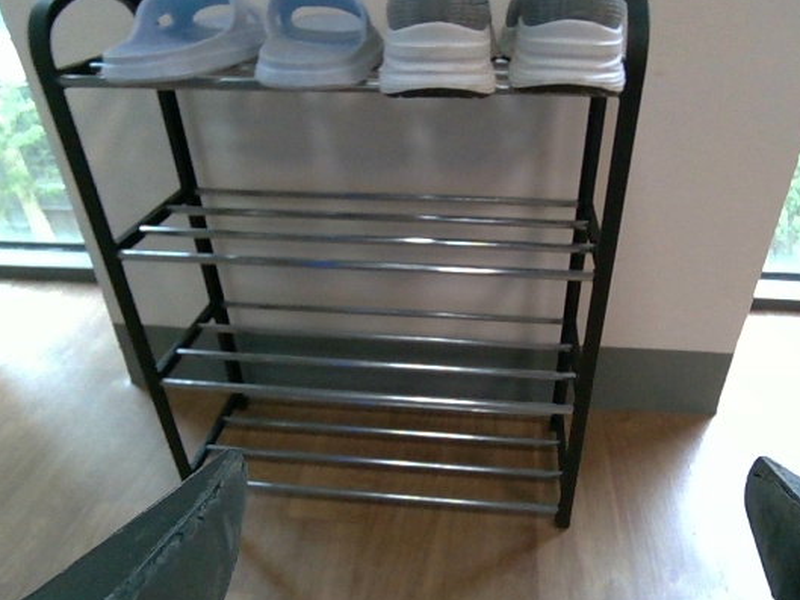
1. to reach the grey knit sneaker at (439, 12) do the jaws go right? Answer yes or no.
No.
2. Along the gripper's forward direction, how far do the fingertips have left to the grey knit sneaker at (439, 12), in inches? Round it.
About 17 in.
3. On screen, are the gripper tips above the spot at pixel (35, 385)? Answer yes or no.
No.
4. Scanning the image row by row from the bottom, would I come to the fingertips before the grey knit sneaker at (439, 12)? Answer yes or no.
Yes.
